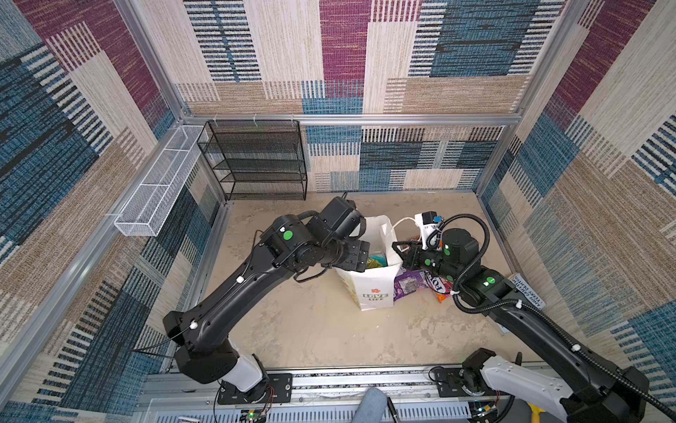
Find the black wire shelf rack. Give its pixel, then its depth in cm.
(258, 159), 113.5 cm
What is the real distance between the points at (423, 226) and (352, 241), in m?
0.21
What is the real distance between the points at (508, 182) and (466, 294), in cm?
75.1
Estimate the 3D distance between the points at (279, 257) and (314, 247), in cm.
5.4
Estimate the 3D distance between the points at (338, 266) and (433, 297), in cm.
50.7
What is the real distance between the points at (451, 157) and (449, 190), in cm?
19.4
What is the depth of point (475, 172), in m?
1.22
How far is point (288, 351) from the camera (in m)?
0.81
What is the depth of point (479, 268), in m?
0.57
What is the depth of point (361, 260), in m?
0.57
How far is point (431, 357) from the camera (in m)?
0.80
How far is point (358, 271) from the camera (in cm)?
56.5
